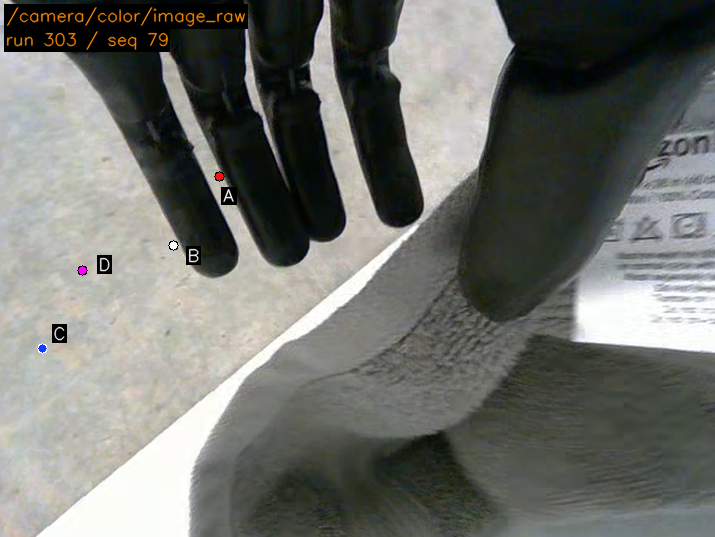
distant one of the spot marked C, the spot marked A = The spot marked A
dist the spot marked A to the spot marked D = 208 mm
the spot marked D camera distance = 571 mm
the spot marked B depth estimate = 617 mm
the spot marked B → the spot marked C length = 195 mm
